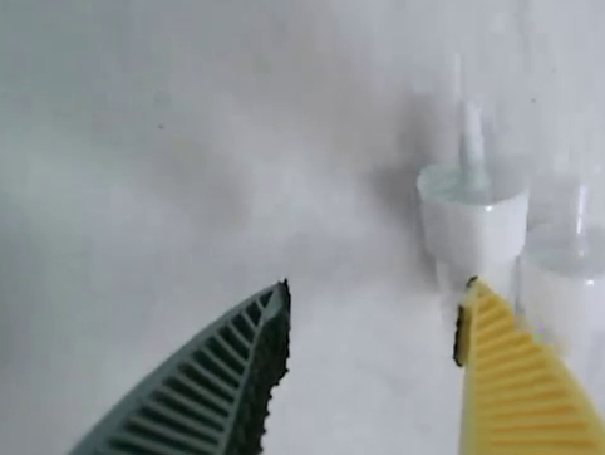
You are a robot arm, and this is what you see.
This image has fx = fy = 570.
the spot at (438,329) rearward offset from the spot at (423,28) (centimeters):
3.7
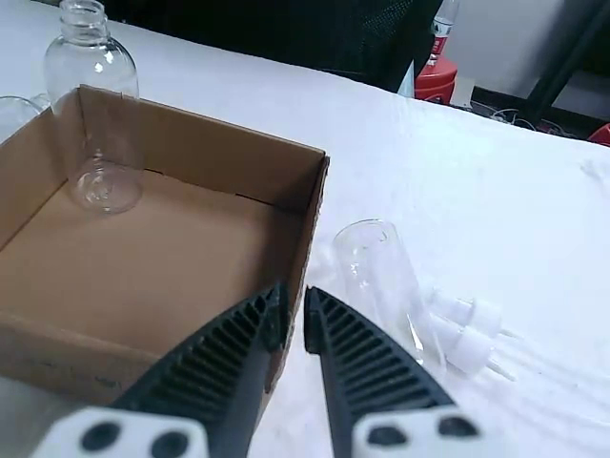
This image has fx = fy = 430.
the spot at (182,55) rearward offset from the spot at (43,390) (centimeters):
21.0
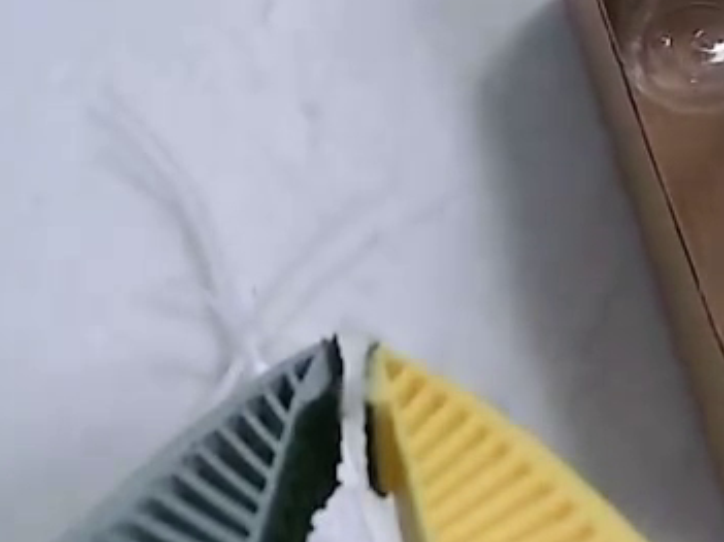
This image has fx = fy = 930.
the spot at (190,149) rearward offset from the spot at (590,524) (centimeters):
16.3
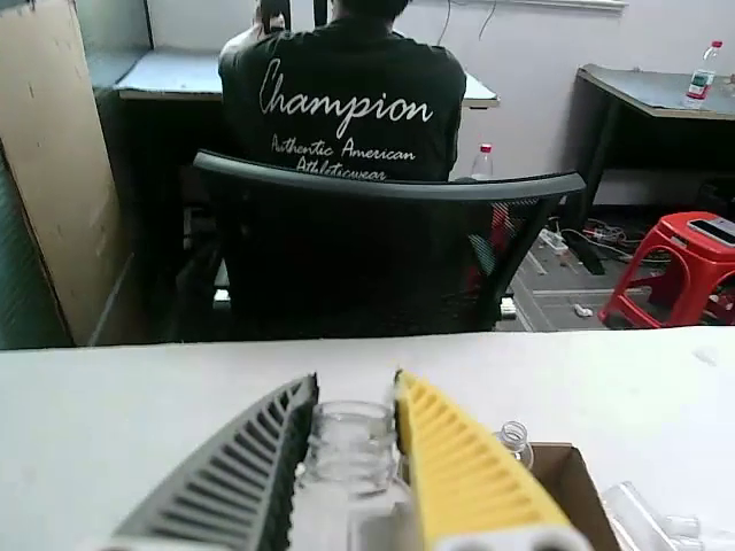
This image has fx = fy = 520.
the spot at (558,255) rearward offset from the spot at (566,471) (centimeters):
173.5
